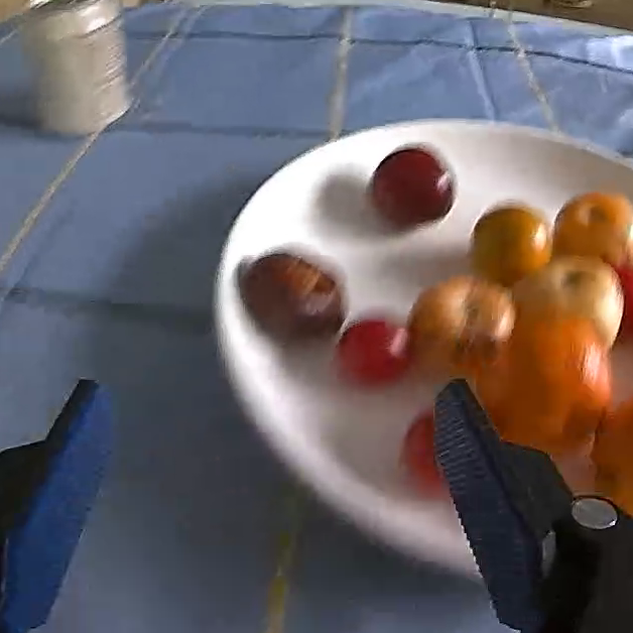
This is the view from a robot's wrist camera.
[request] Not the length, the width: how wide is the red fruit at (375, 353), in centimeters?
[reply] 2.6cm
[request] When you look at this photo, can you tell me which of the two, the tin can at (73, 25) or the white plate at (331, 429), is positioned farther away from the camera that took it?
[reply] the tin can
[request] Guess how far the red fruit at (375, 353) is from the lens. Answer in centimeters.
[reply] 21.7cm
